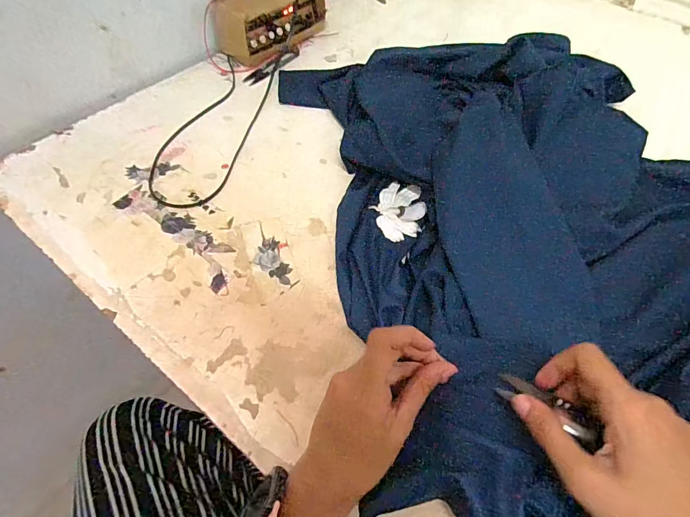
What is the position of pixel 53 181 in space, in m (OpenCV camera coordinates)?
(-0.349, -0.094, 0.497)

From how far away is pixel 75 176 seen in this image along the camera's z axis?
0.503 m

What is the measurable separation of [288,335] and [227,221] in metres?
0.162

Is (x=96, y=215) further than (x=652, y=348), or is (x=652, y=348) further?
(x=96, y=215)

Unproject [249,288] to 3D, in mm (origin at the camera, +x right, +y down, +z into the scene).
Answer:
(-98, 31, 422)

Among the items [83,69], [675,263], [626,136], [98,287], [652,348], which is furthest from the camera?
[83,69]

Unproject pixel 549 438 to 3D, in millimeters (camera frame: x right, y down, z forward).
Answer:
(129, 113, 248)

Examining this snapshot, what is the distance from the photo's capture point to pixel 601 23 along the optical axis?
0.691 meters

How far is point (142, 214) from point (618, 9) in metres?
0.937

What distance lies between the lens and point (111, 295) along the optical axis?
0.420m

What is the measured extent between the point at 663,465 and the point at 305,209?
38.4 centimetres

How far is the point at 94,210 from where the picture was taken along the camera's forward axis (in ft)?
1.562

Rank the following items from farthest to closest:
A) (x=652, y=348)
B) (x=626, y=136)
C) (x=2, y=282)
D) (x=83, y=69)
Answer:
(x=2, y=282)
(x=83, y=69)
(x=626, y=136)
(x=652, y=348)

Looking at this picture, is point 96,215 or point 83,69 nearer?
point 96,215

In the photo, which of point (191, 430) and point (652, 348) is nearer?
point (652, 348)

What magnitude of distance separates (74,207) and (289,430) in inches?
14.37

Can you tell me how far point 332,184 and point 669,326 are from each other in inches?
14.64

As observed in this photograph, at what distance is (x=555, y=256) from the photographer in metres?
0.383

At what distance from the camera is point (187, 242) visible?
0.452 metres

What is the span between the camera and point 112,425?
545 millimetres

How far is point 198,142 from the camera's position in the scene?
53.7 centimetres

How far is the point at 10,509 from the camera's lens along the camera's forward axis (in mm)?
953

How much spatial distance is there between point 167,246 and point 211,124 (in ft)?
0.666
